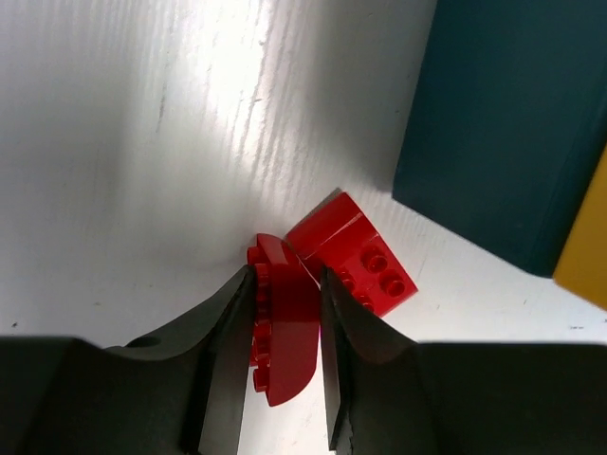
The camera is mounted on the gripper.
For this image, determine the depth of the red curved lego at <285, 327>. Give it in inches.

I'd estimate 5.3in.

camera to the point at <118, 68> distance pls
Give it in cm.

Roughly 11.8cm.

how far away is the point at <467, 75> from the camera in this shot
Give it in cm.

12.2cm or so.

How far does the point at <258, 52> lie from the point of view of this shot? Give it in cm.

12.9cm from the camera.

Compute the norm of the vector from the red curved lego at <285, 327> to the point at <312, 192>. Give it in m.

0.055m or so.

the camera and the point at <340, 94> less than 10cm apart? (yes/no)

no

